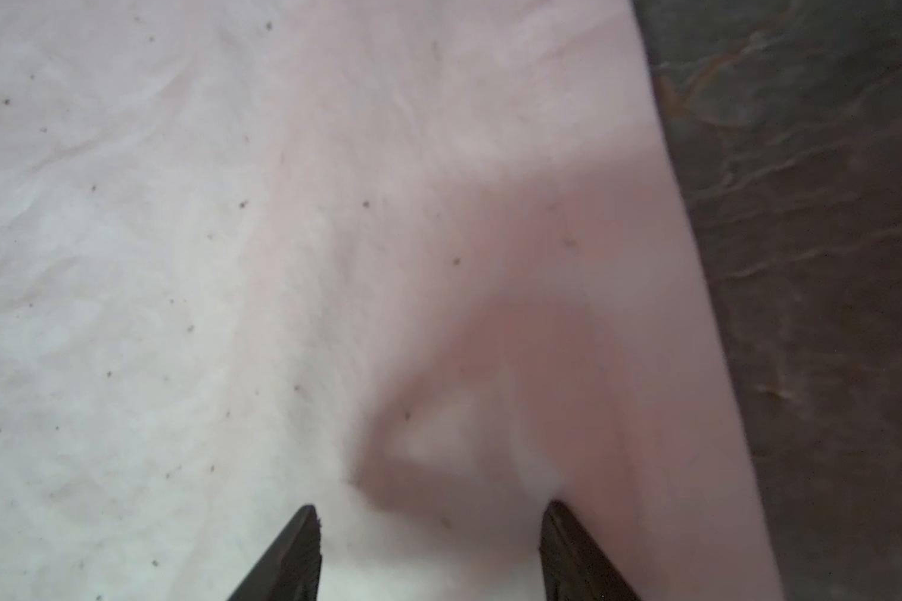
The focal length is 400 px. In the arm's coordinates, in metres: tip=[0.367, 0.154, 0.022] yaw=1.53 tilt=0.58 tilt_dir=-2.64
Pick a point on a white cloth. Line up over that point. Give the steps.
White cloth: pixel (171, 324)
Where the gripper would land: (435, 507)
Error right in the image ≈ -0.082 m
Error up in the image ≈ 0.045 m
Image right, in the arm's axes = (cos(yaw), sin(yaw)) = (cos(1.53), sin(1.53)) = (0.041, 0.999)
Image up, in the arm's axes = (-sin(yaw), cos(yaw)) = (-0.999, 0.041)
Move = error right × image right + error up × image up = -0.082 × (0.041, 0.999) + 0.045 × (-0.999, 0.041) = (-0.048, -0.080) m
Goal = tip + move = (0.367, 0.154) + (-0.048, -0.080) = (0.319, 0.074) m
Length of the move = √((-0.048)² + (-0.080)²) = 0.093 m
Lined up already (within 0.02 m)? 0.093 ≥ 0.02, so no
